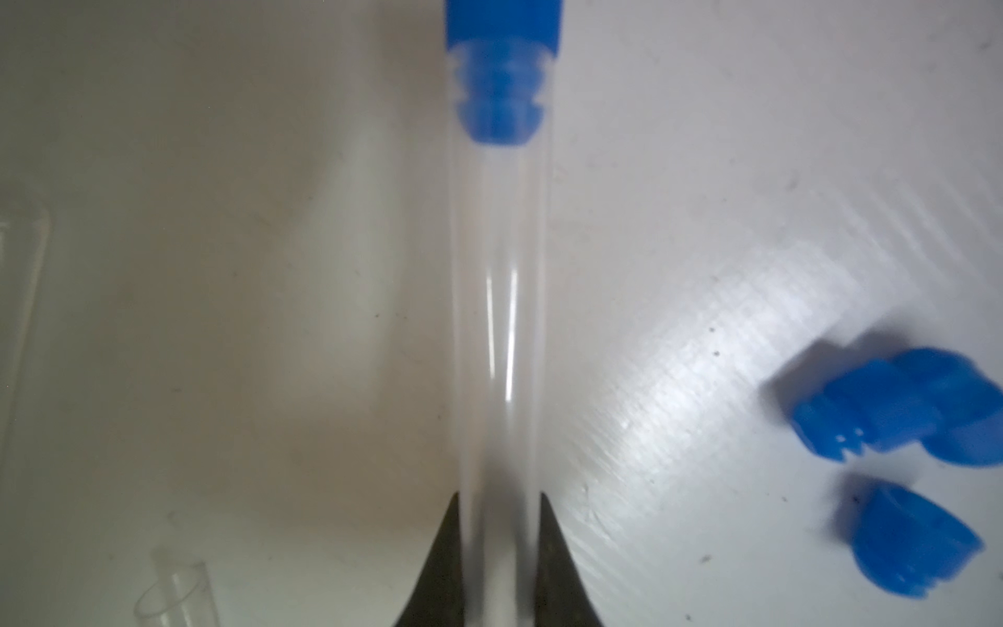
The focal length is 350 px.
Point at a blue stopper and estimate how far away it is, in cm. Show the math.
Position in the image: (900, 388)
Edges: (897, 447), (900, 354)
Apparent size = sqrt((900 - 897)^2 + (447 - 354)^2) = 93 px
Physical size ≈ 1.9 cm
Depth = focal length * physical size / apparent size = 350 * 1.9 / 93 = 7.2 cm
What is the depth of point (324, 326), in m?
0.09
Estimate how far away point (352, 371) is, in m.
0.09
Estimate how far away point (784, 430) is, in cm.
8.4
